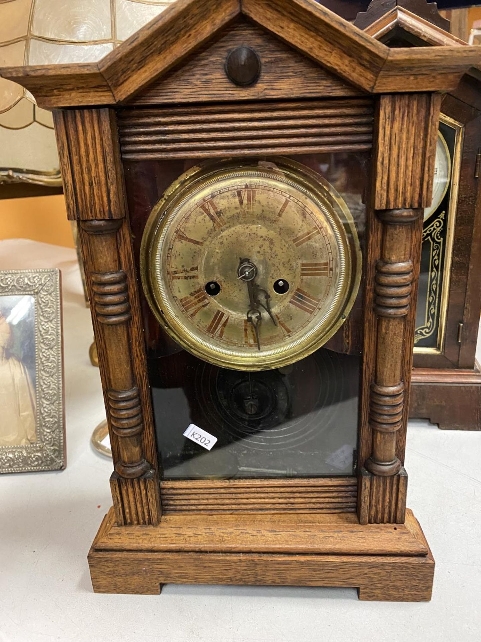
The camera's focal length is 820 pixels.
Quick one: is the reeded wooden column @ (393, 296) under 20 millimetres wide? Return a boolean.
False
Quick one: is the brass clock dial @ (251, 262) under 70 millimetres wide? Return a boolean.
False
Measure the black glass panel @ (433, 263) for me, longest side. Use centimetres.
I'd guess 22.4 centimetres.
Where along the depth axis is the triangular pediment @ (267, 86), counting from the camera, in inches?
21.4 inches or so.
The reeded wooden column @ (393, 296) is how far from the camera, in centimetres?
It's 57.6 centimetres away.
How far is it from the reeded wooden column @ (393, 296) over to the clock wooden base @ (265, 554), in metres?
I get 0.221 metres.
